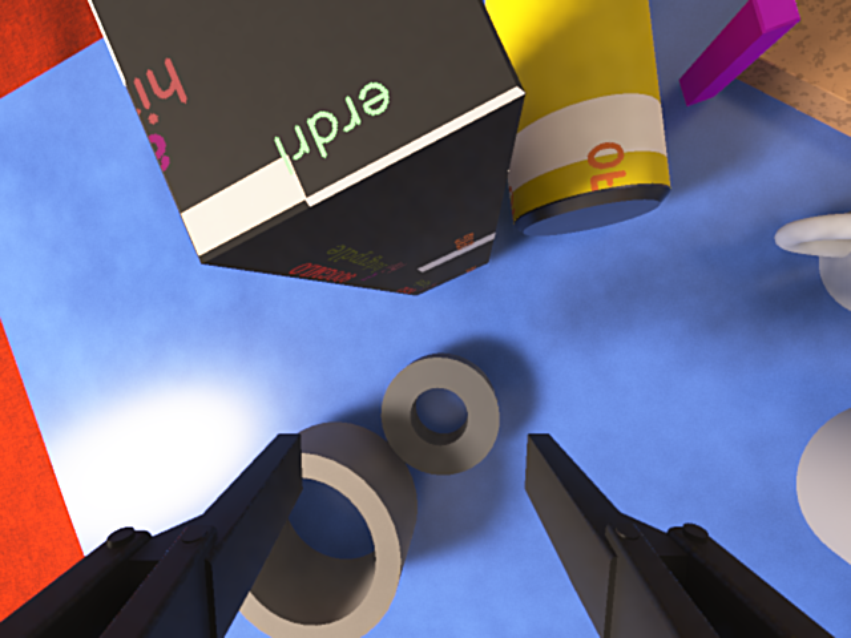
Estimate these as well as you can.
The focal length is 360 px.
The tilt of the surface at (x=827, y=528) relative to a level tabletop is 86 deg.
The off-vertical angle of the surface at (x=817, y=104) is 0 deg.
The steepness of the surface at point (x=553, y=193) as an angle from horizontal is 36 deg.
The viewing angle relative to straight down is 9 deg.
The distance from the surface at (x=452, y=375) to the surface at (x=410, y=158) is 159 millimeters.
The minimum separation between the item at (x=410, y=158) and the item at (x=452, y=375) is 36 millimeters.
